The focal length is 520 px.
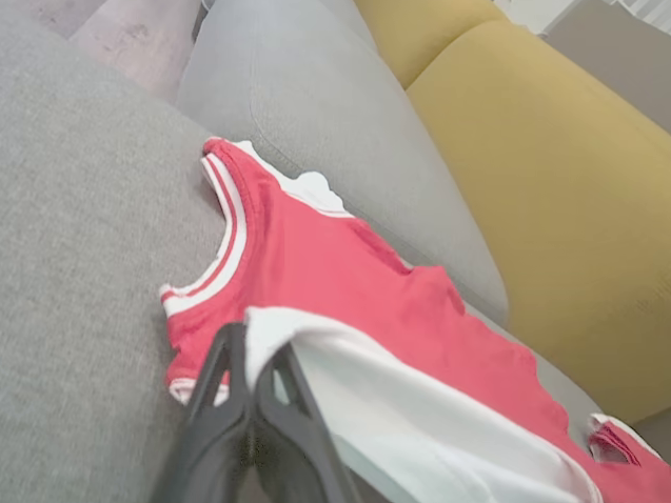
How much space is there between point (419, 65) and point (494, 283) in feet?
3.613

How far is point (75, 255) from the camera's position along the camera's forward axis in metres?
0.220

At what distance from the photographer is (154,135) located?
0.349 m

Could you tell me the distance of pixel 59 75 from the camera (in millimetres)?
319

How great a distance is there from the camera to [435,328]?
424mm

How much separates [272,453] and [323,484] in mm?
13

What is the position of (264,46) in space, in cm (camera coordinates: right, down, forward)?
(-11.6, -33.1, 85.4)

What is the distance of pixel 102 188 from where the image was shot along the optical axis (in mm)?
263

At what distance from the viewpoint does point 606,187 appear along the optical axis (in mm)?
937

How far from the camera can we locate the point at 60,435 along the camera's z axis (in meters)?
0.165

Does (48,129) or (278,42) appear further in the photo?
(278,42)

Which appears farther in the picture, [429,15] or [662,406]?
[429,15]

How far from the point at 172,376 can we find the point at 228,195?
0.488ft

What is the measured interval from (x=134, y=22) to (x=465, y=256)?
1.199 metres

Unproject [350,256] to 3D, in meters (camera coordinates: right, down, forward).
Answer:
(0.010, 0.004, 0.409)

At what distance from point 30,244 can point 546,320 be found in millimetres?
822

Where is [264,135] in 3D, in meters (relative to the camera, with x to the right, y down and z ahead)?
(-0.086, -0.140, 0.629)

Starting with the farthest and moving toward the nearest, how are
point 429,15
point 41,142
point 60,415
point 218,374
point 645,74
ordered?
point 429,15
point 645,74
point 41,142
point 60,415
point 218,374

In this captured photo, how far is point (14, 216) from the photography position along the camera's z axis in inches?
8.25

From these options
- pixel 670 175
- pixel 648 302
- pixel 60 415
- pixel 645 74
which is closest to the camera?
pixel 60 415

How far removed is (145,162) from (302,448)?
278 mm

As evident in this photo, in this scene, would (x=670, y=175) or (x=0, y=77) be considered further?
(x=670, y=175)

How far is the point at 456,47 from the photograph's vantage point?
161.8 centimetres
